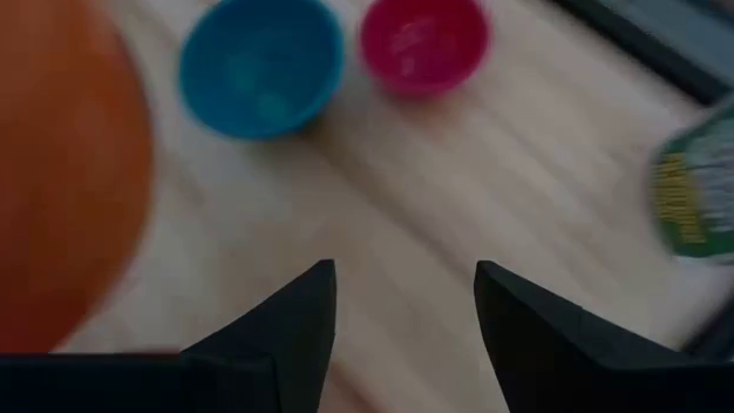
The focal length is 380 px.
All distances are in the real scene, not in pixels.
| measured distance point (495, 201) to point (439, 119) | 0.094 m. |
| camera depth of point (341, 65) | 0.321 m. |
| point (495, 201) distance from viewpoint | 0.336 m. |
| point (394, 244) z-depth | 0.339 m. |
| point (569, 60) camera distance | 0.359 m. |
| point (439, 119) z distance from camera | 0.363 m. |
